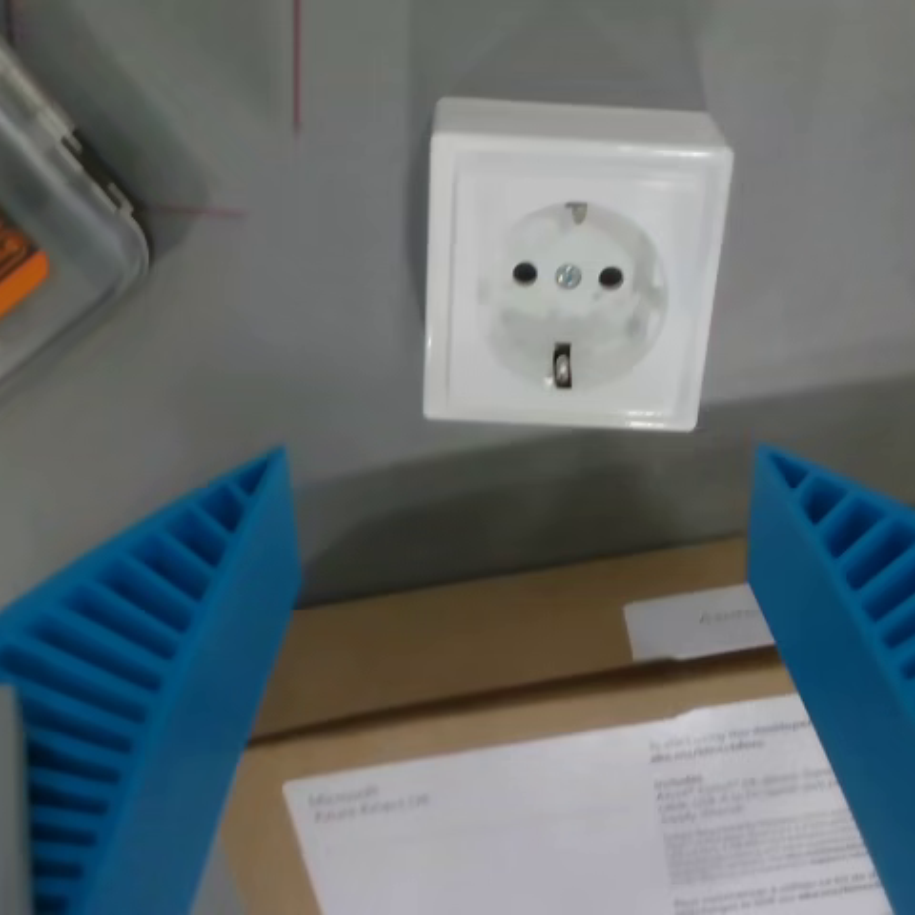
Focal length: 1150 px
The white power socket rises 0.05 m from the table.
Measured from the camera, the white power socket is 0.25 m away.
